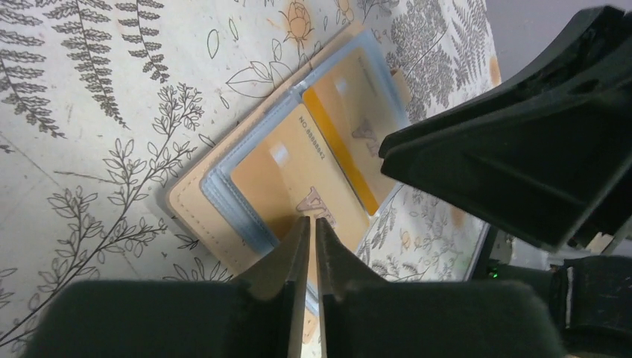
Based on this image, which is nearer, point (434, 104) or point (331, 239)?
point (331, 239)

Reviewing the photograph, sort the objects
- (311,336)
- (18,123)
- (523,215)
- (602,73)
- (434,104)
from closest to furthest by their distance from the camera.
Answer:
1. (18,123)
2. (602,73)
3. (523,215)
4. (311,336)
5. (434,104)

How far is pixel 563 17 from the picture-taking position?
413 mm

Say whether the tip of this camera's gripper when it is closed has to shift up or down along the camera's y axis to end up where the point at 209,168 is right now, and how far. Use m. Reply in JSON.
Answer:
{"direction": "up", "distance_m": 0.024}

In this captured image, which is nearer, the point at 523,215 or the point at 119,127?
the point at 119,127

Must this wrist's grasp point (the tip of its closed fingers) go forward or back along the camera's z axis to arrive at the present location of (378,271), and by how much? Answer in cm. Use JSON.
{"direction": "forward", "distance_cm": 6.6}

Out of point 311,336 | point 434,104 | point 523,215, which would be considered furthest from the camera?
point 434,104

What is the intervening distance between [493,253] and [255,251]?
323 mm

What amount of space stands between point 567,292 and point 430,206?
0.150m

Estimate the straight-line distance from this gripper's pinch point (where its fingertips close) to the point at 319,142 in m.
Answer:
0.041

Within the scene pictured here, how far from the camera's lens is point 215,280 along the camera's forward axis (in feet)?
0.430

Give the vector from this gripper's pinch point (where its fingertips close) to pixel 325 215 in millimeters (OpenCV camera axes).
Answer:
(6, -2, 15)

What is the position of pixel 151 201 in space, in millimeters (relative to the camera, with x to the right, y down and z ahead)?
(-59, 7, 114)

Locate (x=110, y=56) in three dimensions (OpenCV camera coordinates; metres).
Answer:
(-0.069, -0.042, 0.106)

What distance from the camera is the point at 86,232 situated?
0.100 m

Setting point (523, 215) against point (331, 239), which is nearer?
point (331, 239)

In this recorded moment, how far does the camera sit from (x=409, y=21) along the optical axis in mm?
253

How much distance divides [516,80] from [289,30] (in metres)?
0.118

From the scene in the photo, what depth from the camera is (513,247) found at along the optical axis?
0.420 metres

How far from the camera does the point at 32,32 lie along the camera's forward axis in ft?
0.301

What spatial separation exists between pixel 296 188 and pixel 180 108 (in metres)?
0.060

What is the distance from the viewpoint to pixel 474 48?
1.181ft

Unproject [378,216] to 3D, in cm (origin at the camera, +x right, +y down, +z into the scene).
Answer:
(4.1, 2.3, 21.5)

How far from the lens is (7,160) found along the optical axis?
8.8 cm

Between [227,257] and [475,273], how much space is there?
0.303m

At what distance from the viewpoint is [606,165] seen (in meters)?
0.120

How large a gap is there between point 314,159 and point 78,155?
9.4cm
